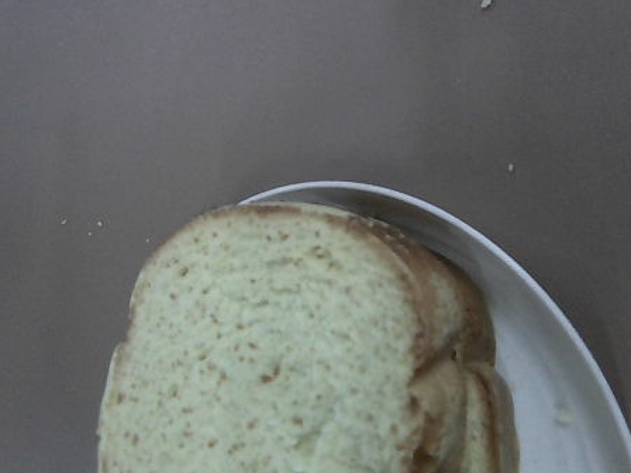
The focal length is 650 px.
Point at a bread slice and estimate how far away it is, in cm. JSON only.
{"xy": [306, 358], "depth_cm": 15.0}
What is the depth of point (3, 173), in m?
0.38
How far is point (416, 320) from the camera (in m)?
0.15
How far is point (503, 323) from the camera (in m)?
0.20
